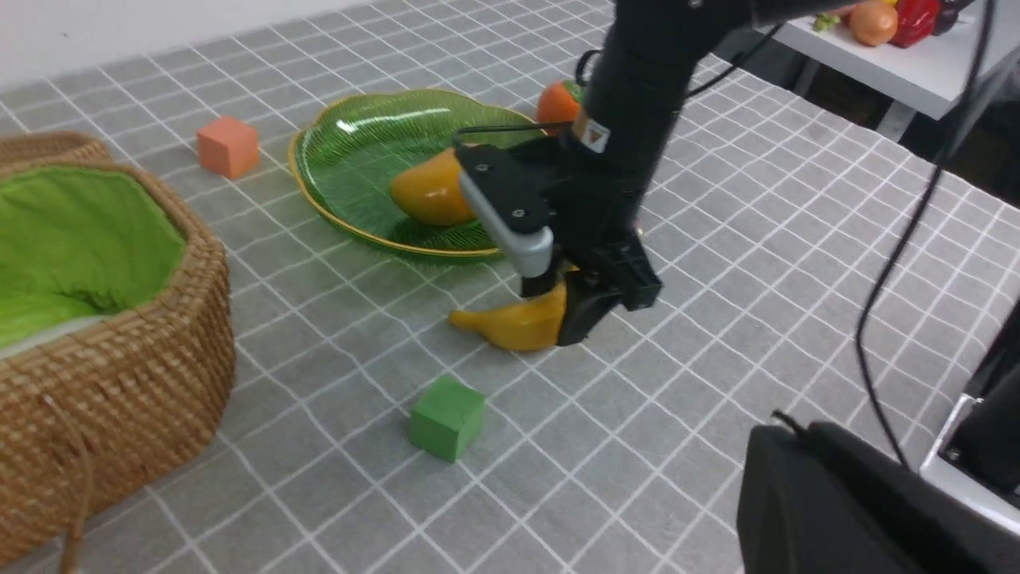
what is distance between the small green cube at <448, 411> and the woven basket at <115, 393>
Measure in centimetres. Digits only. 18.8
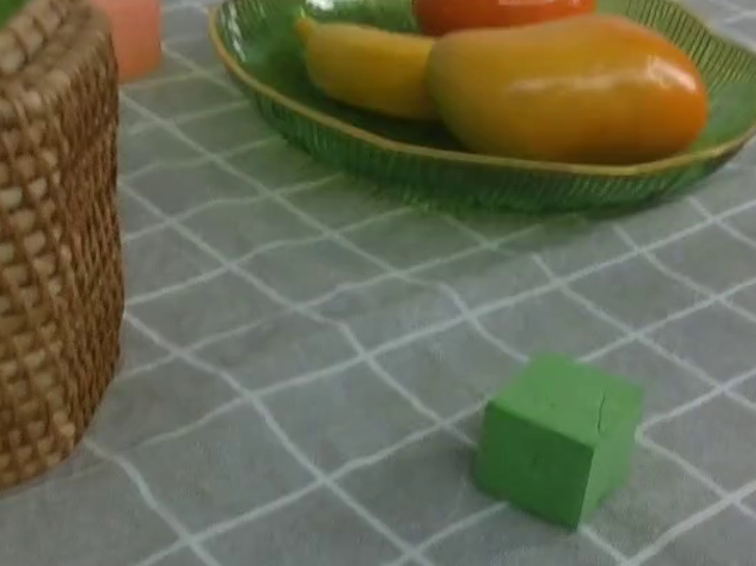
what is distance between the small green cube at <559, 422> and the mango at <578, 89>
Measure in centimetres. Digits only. 20.7
